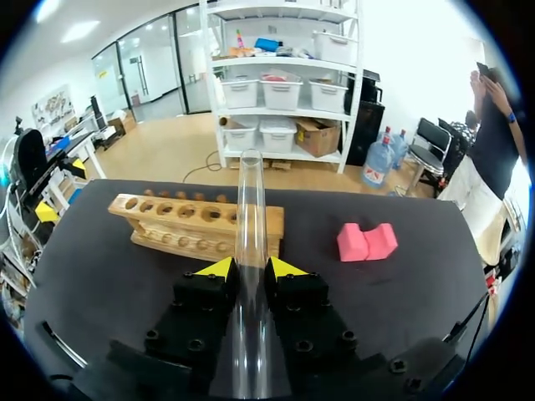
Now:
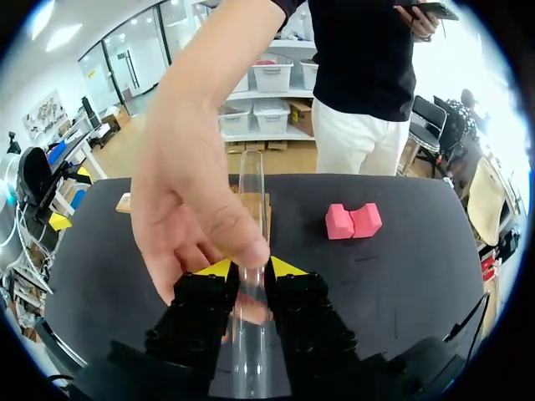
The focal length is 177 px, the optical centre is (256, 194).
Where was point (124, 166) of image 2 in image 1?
[125, 170]
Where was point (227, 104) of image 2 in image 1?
[234, 119]
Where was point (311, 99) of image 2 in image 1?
[318, 120]
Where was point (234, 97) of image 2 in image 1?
[241, 112]
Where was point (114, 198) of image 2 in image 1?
[109, 197]
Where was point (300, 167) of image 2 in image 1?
[303, 188]
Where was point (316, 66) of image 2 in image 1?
[325, 86]
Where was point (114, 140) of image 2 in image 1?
[118, 144]
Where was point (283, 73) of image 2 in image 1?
[292, 91]
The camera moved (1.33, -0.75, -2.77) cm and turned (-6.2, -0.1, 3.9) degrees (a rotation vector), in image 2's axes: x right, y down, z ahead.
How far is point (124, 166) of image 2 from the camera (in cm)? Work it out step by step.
In image 1: (125, 170)
Lens distortion: too large to triangulate
Depth ≈ 181.6 cm
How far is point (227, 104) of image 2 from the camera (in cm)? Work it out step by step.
In image 1: (234, 119)
Lens distortion: too large to triangulate
Depth ≈ 151.7 cm
